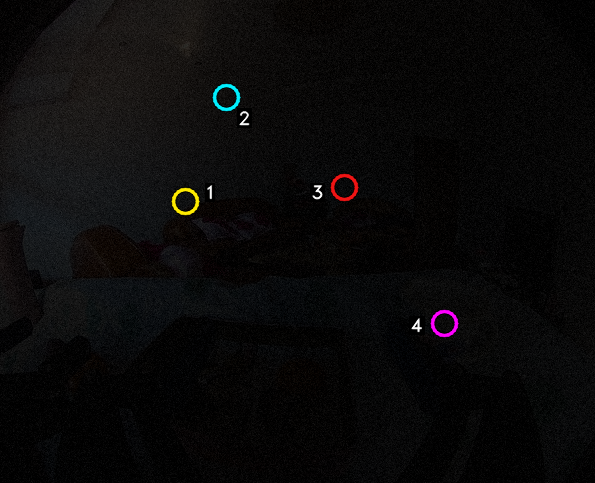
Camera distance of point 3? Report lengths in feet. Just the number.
13.9

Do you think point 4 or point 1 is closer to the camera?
point 4

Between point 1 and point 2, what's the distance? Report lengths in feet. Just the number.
6.0

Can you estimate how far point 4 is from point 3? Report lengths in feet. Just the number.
14.3

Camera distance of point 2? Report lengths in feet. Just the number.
9.3

